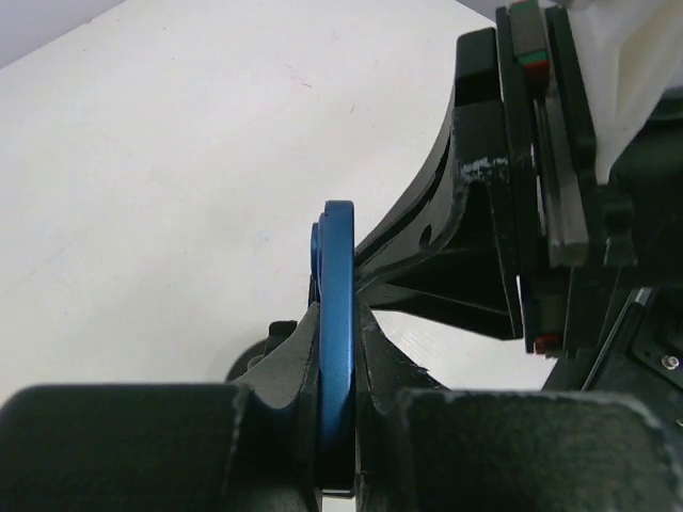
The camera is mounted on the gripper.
[request] Report the depth value at the spot at pixel [587, 227]. Report lengths in millimetres. A rough figure will do.
[reply] In camera coordinates, the spot at pixel [587, 227] has a depth of 91 millimetres.
[request] From where the camera stands, is the spot at pixel [604, 141] or the spot at pixel [168, 342] closer?
[reply] Of the spot at pixel [604, 141] and the spot at pixel [168, 342], the shallower in depth is the spot at pixel [604, 141].
[request] How far back from the lens is the spot at pixel [164, 36], in millimetres? A rough figure will do.
[reply] Looking through the camera, the spot at pixel [164, 36] is about 527 millimetres away.
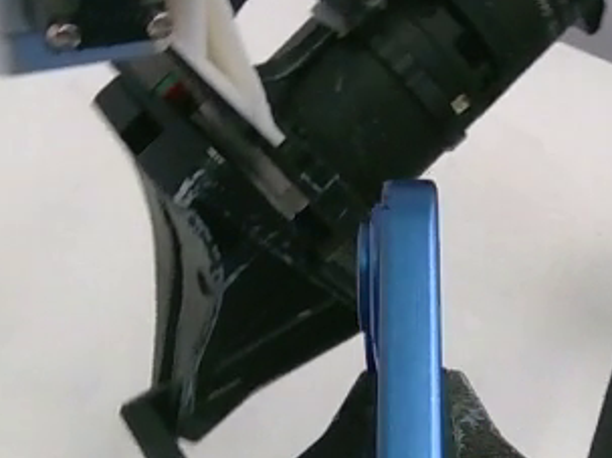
[request] Report the depth value at the spot at pixel [97, 360]. Report lengths in millimetres. A rough figure will do.
[reply] In camera coordinates, the spot at pixel [97, 360] has a depth of 509 millimetres.
[request] From where the camera stands, is the spot at pixel [528, 438] or the spot at pixel [592, 208] closer?
[reply] Of the spot at pixel [528, 438] and the spot at pixel [592, 208], the shallower in depth is the spot at pixel [528, 438].
[request] How far back from the lens is the spot at pixel [409, 452], in millimetres? A rough figure will do.
[reply] Looking through the camera, the spot at pixel [409, 452] is about 89 millimetres away.
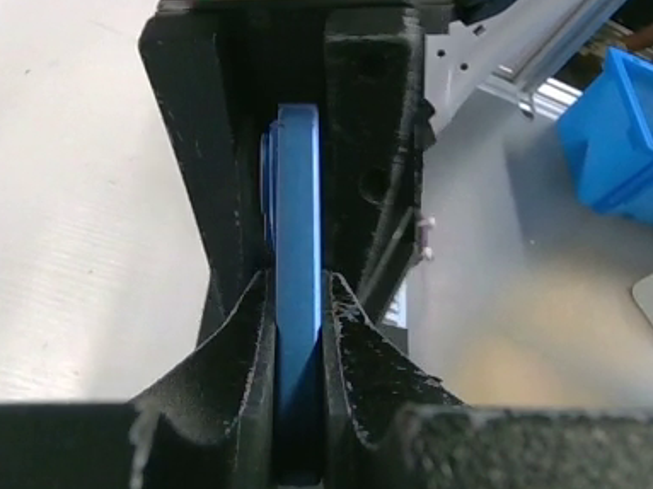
[request] Report the depth value at the spot at pixel [563, 26]. Report lengths in millimetres. A rough figure will do.
[reply] In camera coordinates, the spot at pixel [563, 26] has a depth of 762 millimetres.
[request] From where the camera stands, is the spot at pixel [539, 132] or the spot at pixel [147, 355] closer?
[reply] Of the spot at pixel [539, 132] and the spot at pixel [147, 355], the shallower in depth is the spot at pixel [147, 355].
[request] How far back from the lens is the spot at pixel [12, 130], in millimetres? A rough figure will do.
[reply] Looking through the camera, the spot at pixel [12, 130] is about 488 millimetres away.
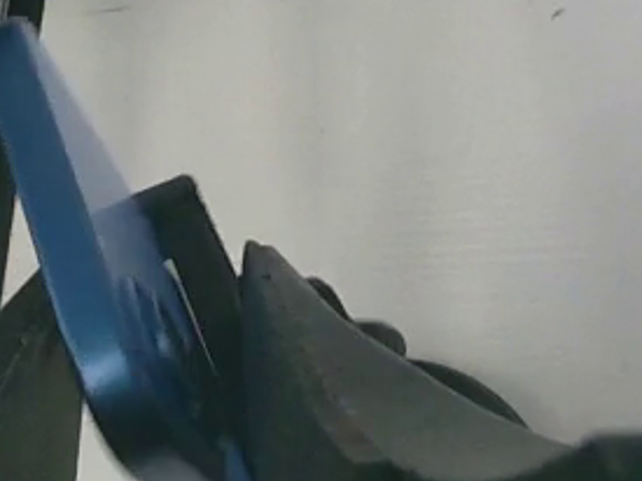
[request] Report the depth value at the spot at pixel [281, 374]. Report lengths in millimetres. A rough figure will do.
[reply] In camera coordinates, the spot at pixel [281, 374] has a depth of 99 millimetres.
[request] From where the camera stands, is the spot at pixel [89, 103] or the spot at pixel [190, 288] closer?
[reply] Of the spot at pixel [89, 103] and the spot at pixel [190, 288], the shallower in depth is the spot at pixel [190, 288].
[request] How far back from the lens is the spot at pixel [451, 15], in millimetres? A rough figure will do.
[reply] Looking through the camera, the spot at pixel [451, 15] is about 434 millimetres away.
